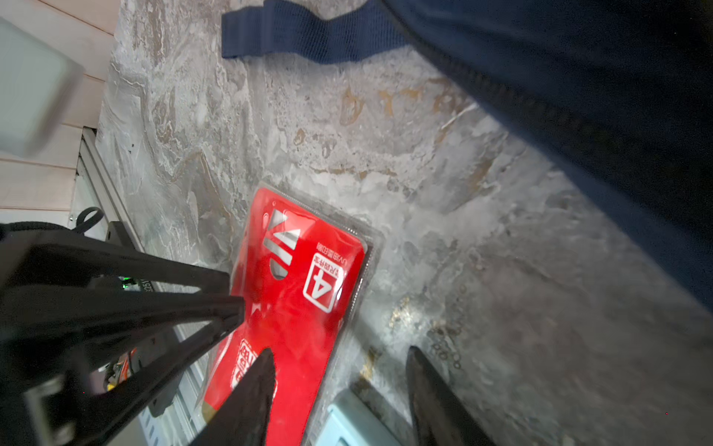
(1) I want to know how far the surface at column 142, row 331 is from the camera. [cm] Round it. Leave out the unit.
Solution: 10
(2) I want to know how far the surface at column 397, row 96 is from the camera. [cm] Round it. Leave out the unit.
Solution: 11
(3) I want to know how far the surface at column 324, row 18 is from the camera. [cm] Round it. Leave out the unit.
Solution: 13
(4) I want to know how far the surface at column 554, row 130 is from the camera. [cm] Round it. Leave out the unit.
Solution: 8
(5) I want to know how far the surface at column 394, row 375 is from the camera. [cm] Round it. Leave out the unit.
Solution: 11
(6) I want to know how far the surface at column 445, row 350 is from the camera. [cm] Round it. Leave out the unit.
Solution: 10
